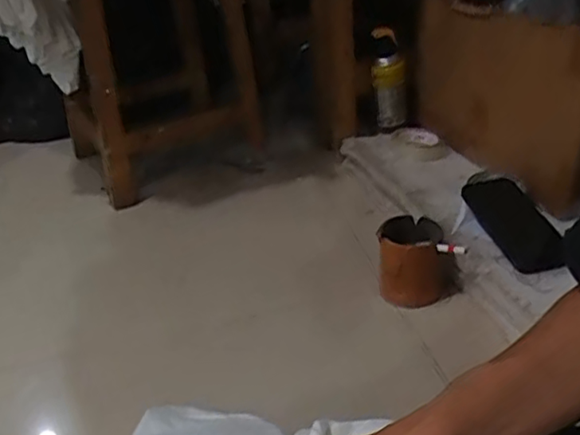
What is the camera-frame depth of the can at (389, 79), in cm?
111.0
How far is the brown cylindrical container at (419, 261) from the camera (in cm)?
80.1
